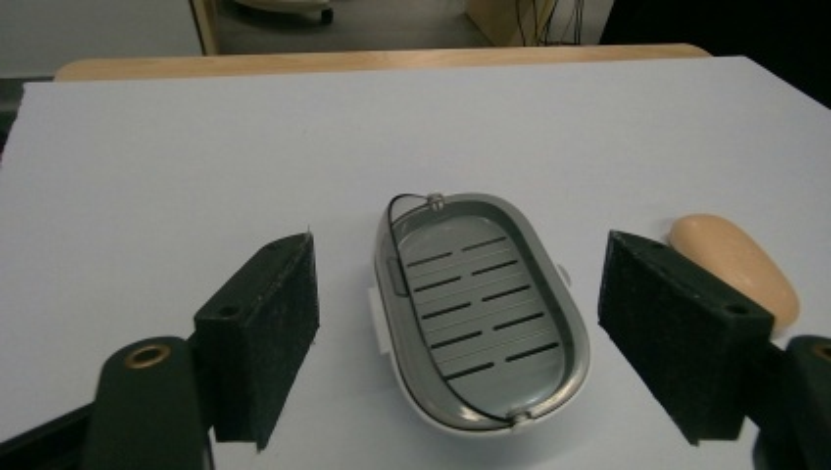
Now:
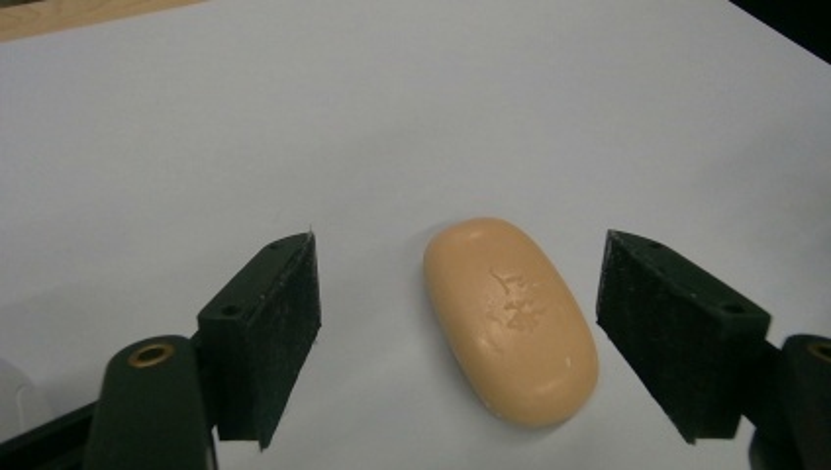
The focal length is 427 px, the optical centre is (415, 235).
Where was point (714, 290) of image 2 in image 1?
on the gripper
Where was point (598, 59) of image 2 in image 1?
[757, 146]
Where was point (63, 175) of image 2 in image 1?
[434, 147]
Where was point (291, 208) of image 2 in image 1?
[572, 191]
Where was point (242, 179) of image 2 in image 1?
[539, 170]
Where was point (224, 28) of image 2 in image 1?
[503, 84]
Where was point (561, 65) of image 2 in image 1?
[731, 145]
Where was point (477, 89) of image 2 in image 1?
[675, 148]
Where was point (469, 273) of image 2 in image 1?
[710, 238]
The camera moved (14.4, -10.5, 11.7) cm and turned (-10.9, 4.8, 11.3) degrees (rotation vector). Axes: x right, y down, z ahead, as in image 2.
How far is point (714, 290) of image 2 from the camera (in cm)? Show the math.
Match in image 1: it moves with the camera, so can't triangulate
Depth ≈ 7.4 cm
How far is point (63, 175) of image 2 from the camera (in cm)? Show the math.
Match in image 1: (434, 147)
Lens distortion: small
With the camera's turn undone = (434, 147) rotated by (10.9, -4.8, -11.3) degrees = (371, 59)
Disparity in x = 371 − 63 = 308 px
Pixels from centre = 371 − 415 = -44 px
Depth = (focal length × move right − pixels from centre × move ahead) ÷ disparity = (427 × 14.4 − (-44) × 11.7) ÷ 308 = (6148.8 − (-514.8)) ÷ 308 = 6663.6 ÷ 308 = 21.6 cm
